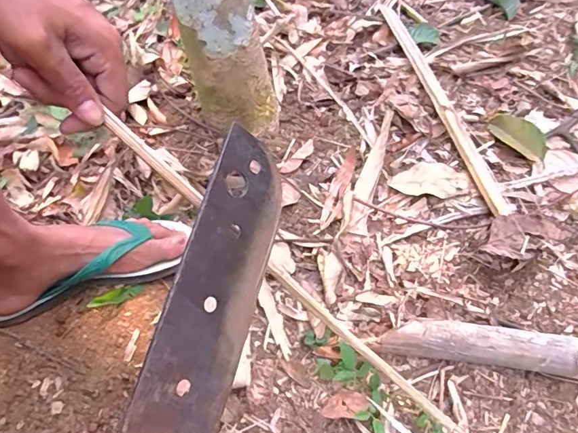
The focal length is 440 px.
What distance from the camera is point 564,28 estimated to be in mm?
770

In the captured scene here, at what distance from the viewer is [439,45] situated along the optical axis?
784mm

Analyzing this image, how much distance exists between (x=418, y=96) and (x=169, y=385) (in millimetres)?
598

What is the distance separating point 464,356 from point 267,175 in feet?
0.930

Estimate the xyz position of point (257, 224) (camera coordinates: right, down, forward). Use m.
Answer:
(-0.024, 0.006, 0.334)

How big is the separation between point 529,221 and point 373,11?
539mm

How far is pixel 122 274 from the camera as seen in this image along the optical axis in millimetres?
531

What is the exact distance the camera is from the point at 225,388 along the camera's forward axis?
0.306m

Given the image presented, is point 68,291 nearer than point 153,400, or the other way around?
point 153,400

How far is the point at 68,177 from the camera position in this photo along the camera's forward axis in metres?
0.693

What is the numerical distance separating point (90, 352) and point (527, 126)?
64.2 centimetres

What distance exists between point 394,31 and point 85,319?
27.20 inches

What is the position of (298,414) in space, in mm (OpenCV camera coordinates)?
(10, 202, 458)

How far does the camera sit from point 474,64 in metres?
0.732

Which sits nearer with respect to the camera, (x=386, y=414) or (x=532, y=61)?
(x=386, y=414)

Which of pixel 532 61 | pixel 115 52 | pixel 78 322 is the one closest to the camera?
pixel 115 52

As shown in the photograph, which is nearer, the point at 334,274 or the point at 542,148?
the point at 334,274

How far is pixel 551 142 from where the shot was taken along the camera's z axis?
62.3 centimetres

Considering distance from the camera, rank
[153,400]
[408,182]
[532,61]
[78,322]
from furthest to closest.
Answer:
[532,61] > [408,182] > [78,322] > [153,400]

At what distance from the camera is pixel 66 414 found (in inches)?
18.39

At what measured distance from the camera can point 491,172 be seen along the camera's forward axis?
604mm

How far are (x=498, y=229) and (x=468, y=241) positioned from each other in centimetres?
4.9

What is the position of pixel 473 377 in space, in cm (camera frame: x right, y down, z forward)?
(19.0, 16.6, 45.0)
